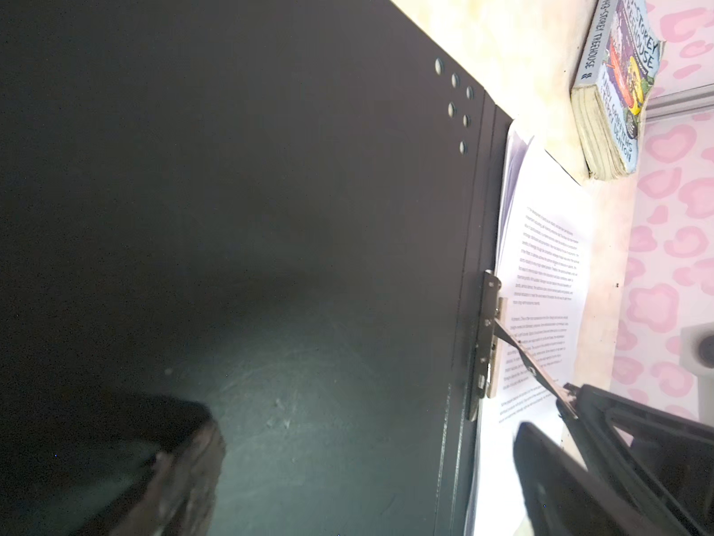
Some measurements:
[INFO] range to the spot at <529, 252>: 24 cm
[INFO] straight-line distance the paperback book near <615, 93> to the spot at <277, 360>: 42 cm
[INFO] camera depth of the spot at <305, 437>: 12 cm
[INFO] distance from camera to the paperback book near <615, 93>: 31 cm
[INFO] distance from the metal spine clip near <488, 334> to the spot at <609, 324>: 48 cm
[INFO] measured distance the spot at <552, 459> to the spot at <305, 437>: 8 cm
